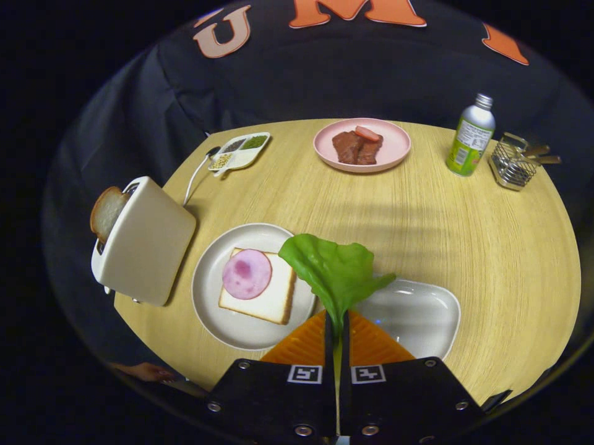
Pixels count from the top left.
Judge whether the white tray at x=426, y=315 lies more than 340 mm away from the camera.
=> No.
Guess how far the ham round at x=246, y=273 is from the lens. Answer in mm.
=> 266 mm or so.
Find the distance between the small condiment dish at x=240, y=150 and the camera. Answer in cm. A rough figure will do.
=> Roughly 50 cm.
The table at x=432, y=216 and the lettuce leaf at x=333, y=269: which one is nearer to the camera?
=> The lettuce leaf, it seems.
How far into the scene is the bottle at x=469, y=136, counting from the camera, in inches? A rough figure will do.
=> Around 8 in.
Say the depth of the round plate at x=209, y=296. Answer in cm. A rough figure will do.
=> I'd estimate 28 cm.
